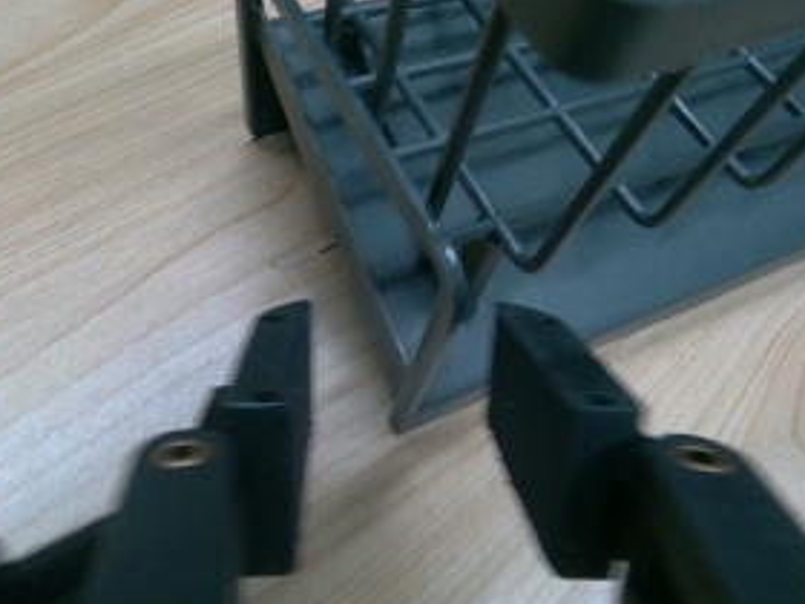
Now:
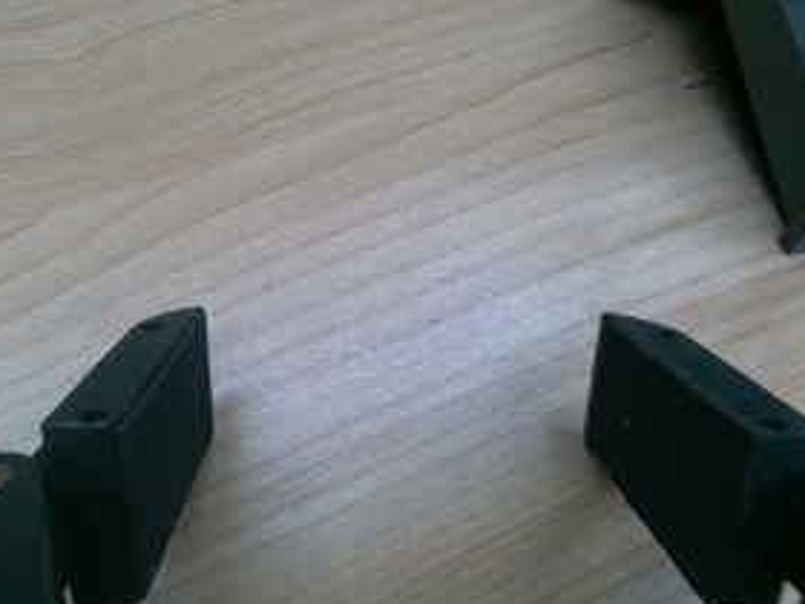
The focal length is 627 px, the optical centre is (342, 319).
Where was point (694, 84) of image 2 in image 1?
[326, 248]
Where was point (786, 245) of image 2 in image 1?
[395, 424]
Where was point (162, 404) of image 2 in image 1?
on the gripper
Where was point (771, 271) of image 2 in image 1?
[383, 455]
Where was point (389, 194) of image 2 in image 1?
[10, 434]
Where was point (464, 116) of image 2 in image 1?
[94, 322]
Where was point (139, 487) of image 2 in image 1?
on the gripper
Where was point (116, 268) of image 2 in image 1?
out of view
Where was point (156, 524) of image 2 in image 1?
on the gripper
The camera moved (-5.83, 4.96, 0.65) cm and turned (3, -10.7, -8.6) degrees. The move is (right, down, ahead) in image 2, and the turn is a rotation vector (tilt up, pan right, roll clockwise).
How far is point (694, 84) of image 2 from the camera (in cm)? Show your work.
In image 1: (326, 248)
Lens distortion: small
Corrected for the turn = (326, 248) rotated by (-3, 10.7, 8.6) degrees = (452, 288)
Disparity in x = 452 - 694 = -242 px
Pixels from centre = 452 - 342 = 110 px
Depth = (focal length * move right - pixels from centre * move ahead) / disparity = (627 * (-5.83) - 110 * 0.65) / (-242) = (-3655.41 - 71.5) / (-242) = -3726.91 / (-242) = 15.4 cm
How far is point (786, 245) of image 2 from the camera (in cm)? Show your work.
In image 1: (395, 424)
Lens distortion: small
Corrected for the turn = (395, 424) rotated by (-3, 10.7, 8.6) degrees = (497, 478)
Disparity in x = 497 - 786 = -289 px
Pixels from centre = 497 - 342 = 155 px
Depth = (focal length * move right - pixels from centre * move ahead) / disparity = (627 * (-5.83) - 155 * 0.65) / (-289) = (-3655.41 - 100.75) / (-289) = -3756.16 / (-289) = 13.0 cm
